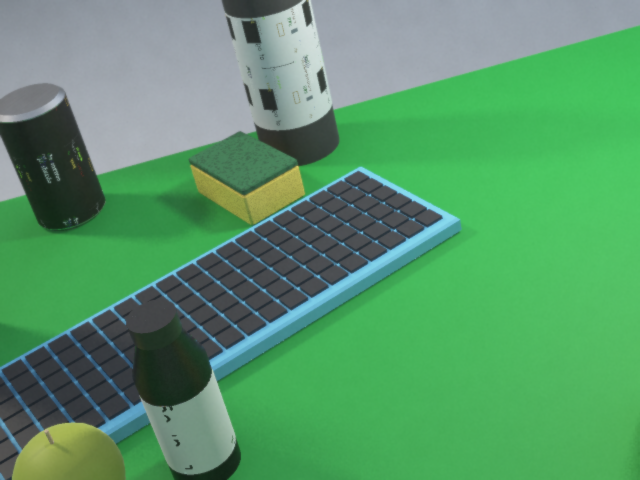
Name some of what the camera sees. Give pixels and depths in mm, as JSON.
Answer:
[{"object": "sponge", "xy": [247, 177], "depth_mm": 863}, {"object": "bottle", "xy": [181, 395], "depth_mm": 588}]

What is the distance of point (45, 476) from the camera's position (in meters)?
0.588

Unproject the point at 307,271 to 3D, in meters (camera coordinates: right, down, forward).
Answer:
(-0.010, 0.024, 0.771)

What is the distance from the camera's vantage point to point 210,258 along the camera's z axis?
0.811m

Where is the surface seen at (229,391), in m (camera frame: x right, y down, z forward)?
(-0.063, 0.106, 0.703)

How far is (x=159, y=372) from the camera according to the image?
1.908 feet

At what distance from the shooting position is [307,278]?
2.505ft

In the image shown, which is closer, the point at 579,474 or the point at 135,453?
the point at 579,474

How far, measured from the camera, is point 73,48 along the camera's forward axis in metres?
2.984

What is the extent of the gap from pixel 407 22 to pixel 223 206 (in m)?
1.875

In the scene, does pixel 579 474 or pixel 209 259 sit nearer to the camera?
pixel 579 474

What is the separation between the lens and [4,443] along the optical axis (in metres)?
0.679

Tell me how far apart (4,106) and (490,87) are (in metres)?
0.458

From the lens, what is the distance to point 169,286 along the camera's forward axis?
0.790 m

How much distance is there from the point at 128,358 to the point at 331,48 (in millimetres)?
1992

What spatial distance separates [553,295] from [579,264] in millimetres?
40

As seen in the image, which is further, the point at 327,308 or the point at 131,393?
the point at 327,308

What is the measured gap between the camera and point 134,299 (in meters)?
0.790
